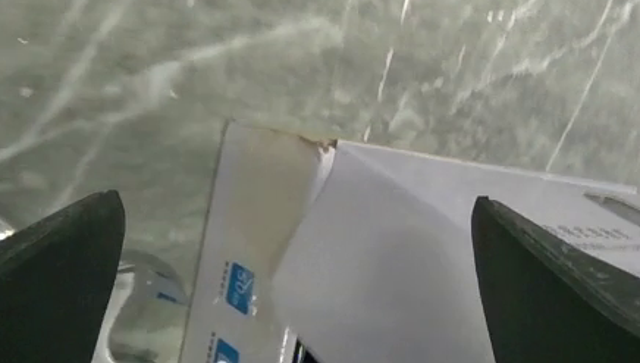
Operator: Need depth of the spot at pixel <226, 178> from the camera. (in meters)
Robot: 0.248 meters
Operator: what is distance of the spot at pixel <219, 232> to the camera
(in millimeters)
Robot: 250 millimeters
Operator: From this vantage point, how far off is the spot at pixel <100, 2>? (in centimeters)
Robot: 21.0 centimeters
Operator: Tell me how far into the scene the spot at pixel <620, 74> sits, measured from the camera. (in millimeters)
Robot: 476 millimeters
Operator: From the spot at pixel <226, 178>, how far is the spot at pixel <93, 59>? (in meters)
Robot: 0.067 meters
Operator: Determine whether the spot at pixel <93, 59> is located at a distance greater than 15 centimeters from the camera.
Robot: yes
